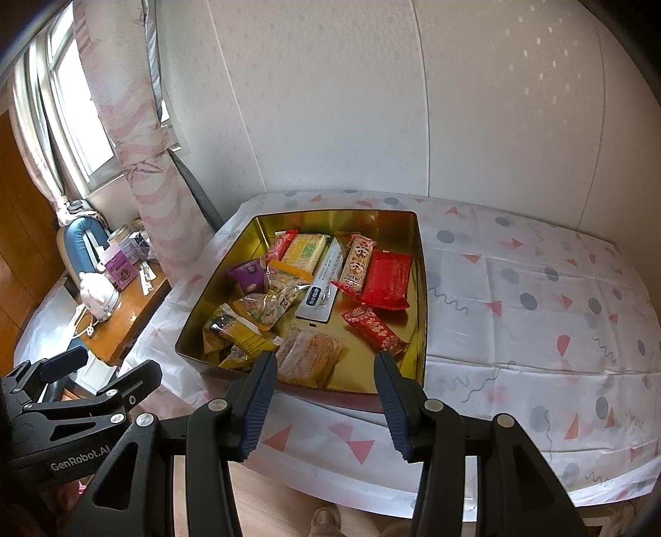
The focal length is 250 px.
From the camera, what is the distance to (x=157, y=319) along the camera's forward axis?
1.211ft

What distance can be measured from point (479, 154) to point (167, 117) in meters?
0.780

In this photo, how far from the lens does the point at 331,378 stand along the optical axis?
10.27 inches

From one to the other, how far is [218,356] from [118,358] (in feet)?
2.150

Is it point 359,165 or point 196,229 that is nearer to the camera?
point 359,165

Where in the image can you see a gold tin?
(420, 289)

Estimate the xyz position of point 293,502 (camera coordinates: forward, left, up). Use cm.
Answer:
(64.8, 11.4, -75.9)

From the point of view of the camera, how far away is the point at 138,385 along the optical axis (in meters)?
0.110

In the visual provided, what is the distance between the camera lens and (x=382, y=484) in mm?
176

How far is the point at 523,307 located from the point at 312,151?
1.605ft

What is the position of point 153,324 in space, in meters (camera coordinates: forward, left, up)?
(0.361, 0.295, -0.065)

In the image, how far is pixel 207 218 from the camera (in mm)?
615

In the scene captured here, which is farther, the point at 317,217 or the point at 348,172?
the point at 348,172

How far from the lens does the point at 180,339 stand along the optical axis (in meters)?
0.270

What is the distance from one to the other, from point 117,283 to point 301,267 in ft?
2.987

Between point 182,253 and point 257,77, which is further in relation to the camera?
point 182,253

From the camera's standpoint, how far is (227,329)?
285mm

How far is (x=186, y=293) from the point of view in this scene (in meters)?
0.401
